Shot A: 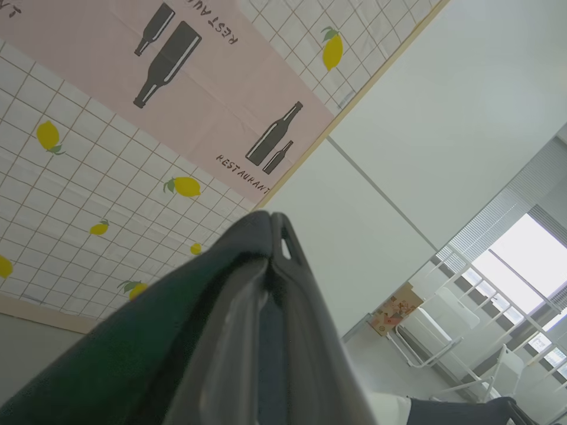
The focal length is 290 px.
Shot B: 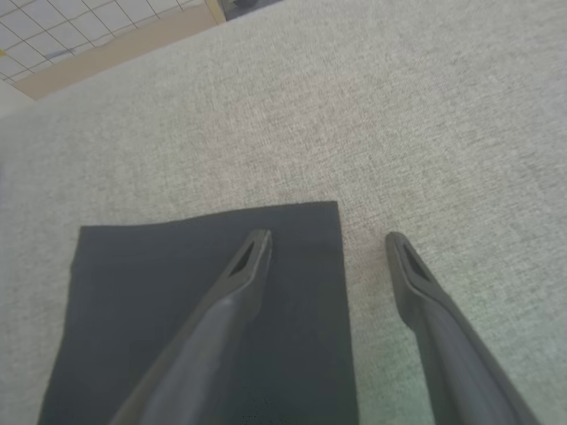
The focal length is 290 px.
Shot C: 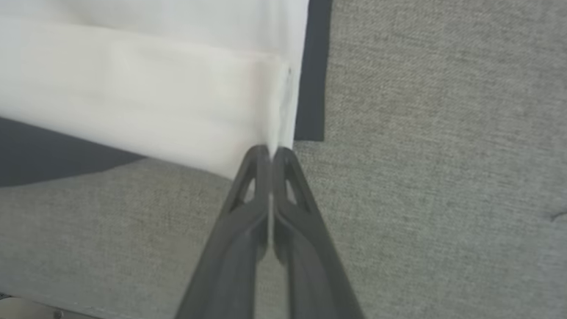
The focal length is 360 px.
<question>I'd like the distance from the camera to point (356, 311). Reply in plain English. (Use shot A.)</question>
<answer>Its depth is about 151 cm.</answer>
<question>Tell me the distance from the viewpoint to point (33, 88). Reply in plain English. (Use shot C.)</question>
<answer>Depth: 13 cm.</answer>
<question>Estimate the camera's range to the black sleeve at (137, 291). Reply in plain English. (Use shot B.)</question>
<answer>Around 12 cm.</answer>
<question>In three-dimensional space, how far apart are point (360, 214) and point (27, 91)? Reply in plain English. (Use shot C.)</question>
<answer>Close to 13 cm.</answer>
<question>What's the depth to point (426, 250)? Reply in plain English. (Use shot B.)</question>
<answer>Close to 9 cm.</answer>
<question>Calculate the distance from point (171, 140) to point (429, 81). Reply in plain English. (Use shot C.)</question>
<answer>9 cm</answer>
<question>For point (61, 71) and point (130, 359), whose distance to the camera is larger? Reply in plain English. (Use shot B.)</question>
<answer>I think point (61, 71).</answer>
